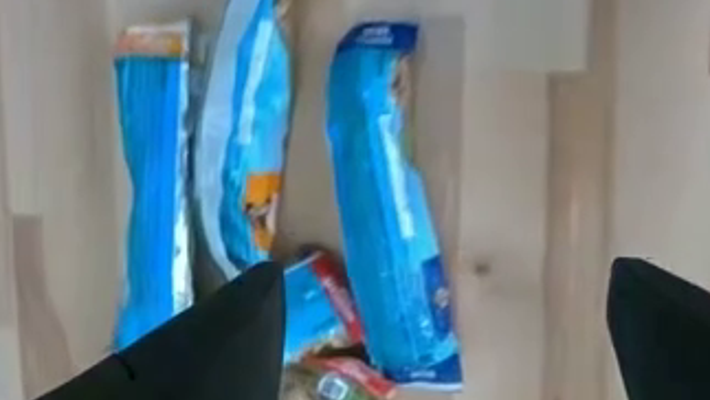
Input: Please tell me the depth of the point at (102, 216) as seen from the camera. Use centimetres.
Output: It's roughly 28.5 cm from the lens.
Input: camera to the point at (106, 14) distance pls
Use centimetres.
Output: The point at (106, 14) sits about 27.1 cm away.
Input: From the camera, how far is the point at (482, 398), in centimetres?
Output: Estimated at 27.8 cm.
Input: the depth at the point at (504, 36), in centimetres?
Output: Its depth is about 25.3 cm.
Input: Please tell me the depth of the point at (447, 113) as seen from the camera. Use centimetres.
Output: Its depth is about 26.0 cm.
